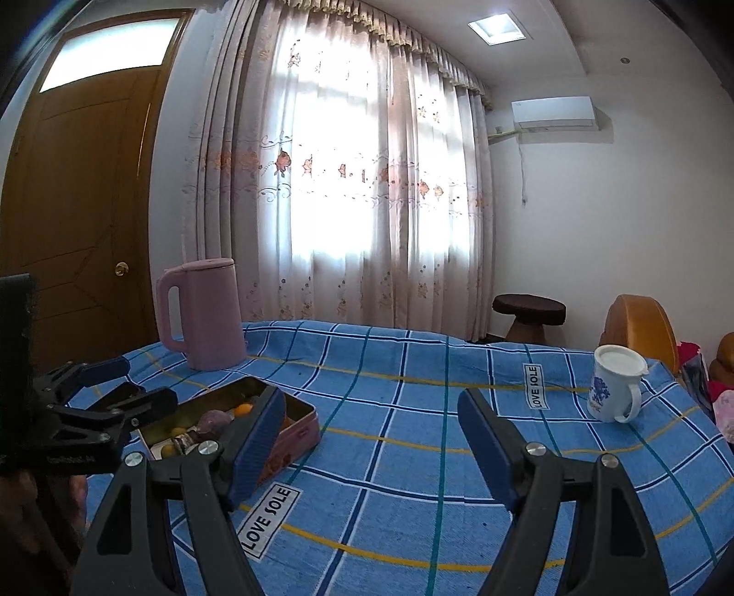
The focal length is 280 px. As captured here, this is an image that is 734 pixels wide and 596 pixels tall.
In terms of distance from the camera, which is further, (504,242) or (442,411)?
(504,242)

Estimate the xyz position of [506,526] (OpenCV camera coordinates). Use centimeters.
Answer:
(12.5, 19.3, 18.1)

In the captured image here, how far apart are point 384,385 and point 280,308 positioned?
0.90 metres

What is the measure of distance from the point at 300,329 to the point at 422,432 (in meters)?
0.35

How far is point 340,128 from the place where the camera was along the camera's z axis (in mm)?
1230

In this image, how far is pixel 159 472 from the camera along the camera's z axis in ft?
0.20

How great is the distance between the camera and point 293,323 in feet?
2.02

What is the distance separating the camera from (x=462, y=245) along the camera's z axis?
210.8cm

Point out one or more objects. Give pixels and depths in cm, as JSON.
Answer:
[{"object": "box", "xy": [299, 423], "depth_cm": 29.1}]

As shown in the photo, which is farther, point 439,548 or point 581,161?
point 581,161

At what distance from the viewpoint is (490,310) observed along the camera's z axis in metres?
2.48

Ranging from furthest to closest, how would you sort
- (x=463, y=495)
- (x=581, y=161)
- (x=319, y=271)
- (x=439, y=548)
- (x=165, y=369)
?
(x=581, y=161) → (x=319, y=271) → (x=165, y=369) → (x=463, y=495) → (x=439, y=548)

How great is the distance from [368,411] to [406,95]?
6.179ft

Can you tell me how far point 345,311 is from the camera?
4.859 feet

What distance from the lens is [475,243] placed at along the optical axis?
2176mm

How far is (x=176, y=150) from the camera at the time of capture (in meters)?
0.78

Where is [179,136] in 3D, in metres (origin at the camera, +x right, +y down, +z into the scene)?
(-0.773, -0.724, 0.768)

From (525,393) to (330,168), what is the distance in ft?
4.24
